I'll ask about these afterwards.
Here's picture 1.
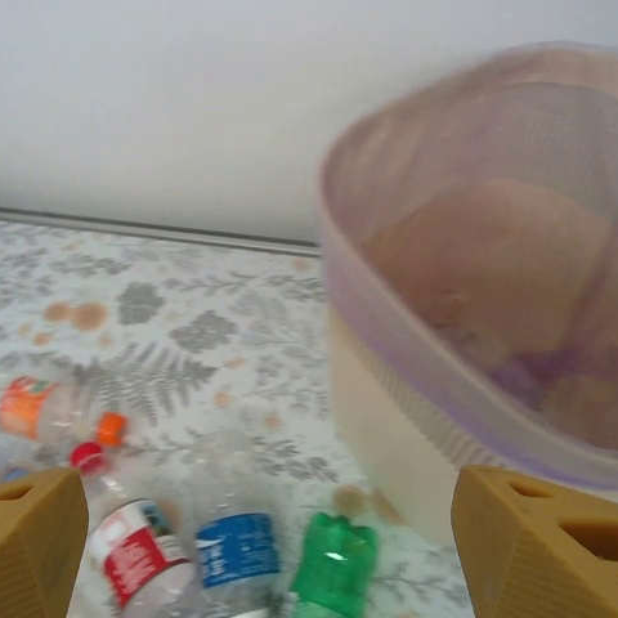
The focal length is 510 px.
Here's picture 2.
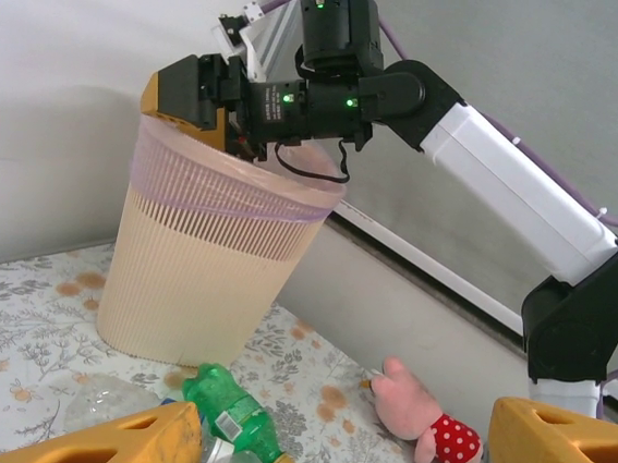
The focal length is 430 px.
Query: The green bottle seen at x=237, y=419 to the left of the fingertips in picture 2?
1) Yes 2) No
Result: 1)
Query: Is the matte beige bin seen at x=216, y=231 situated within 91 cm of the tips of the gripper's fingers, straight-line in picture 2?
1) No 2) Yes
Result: 2)
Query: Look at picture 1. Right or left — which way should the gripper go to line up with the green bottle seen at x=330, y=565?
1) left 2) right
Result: 2)
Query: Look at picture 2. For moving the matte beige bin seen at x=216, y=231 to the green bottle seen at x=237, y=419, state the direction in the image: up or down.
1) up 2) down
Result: 2)
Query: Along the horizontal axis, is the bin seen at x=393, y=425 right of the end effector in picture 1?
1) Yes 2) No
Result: 1)
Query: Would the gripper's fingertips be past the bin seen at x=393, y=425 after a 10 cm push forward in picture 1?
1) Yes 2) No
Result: 2)
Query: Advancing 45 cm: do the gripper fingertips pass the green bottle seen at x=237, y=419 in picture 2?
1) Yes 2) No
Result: 1)
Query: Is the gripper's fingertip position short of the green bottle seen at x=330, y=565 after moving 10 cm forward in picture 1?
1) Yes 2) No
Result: 1)
